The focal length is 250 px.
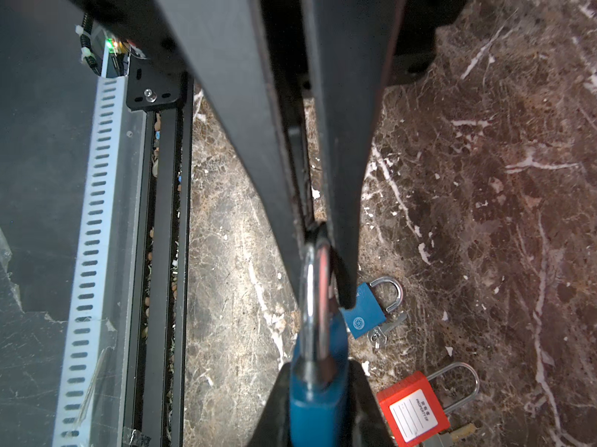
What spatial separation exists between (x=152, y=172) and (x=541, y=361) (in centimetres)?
44.0

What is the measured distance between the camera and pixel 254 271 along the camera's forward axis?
0.267 m

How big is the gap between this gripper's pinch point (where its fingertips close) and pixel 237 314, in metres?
0.183

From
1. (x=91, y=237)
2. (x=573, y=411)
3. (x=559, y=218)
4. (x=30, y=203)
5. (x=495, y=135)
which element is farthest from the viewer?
(x=30, y=203)

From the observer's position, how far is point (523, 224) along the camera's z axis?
23.3 cm

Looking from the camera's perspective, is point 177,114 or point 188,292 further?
point 177,114

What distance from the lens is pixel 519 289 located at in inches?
8.69

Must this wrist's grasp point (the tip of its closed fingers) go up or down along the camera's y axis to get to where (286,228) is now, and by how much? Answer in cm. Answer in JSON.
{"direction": "up", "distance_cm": 5.1}

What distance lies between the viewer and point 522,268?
0.224m

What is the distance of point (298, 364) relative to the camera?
2.44 inches

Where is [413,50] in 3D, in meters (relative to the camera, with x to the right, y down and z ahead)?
(0.040, -0.056, 0.086)

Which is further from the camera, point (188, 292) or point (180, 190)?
point (180, 190)

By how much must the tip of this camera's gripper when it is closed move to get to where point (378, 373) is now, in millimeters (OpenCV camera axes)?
(68, 78, 133)

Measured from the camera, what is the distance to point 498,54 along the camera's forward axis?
0.277 meters

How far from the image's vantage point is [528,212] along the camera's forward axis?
0.234 m

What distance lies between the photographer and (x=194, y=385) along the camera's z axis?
251mm

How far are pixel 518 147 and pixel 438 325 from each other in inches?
7.65

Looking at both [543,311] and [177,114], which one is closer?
[543,311]

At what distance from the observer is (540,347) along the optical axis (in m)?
0.208

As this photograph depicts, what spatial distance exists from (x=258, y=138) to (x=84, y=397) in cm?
33.8

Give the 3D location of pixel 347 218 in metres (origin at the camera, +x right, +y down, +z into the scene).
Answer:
(0.013, -0.001, 0.063)

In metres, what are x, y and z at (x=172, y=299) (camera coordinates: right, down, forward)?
(-0.132, 0.076, 0.279)

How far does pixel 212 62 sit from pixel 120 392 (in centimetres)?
31.7

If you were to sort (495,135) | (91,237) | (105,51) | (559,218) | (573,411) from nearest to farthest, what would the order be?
(573,411), (559,218), (495,135), (91,237), (105,51)

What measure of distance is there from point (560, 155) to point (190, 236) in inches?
15.72

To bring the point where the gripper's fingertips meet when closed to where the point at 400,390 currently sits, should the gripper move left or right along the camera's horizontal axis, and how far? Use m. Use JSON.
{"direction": "right", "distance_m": 0.081}

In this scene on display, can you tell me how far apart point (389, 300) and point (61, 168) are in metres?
0.408
